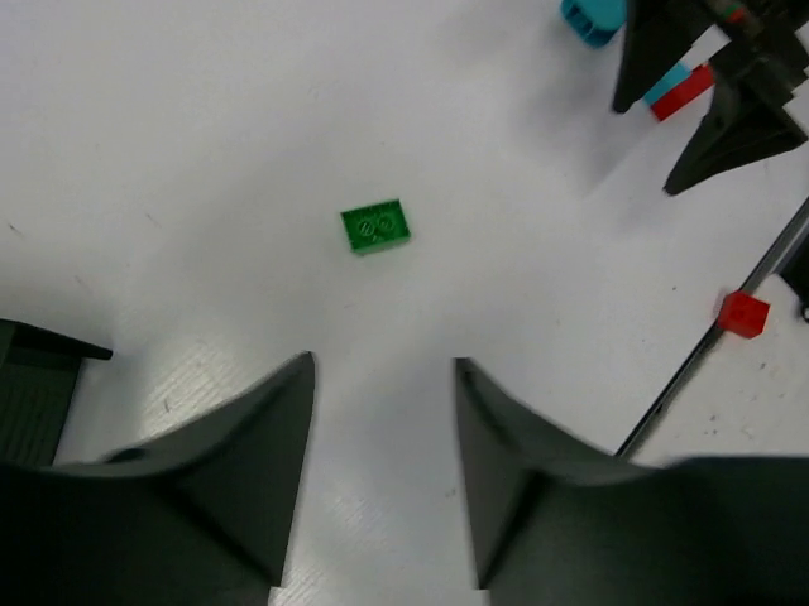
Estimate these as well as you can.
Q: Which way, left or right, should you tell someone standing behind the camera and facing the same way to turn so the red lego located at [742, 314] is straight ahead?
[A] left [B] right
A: B
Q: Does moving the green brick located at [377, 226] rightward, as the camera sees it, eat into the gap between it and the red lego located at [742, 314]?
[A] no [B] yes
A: B
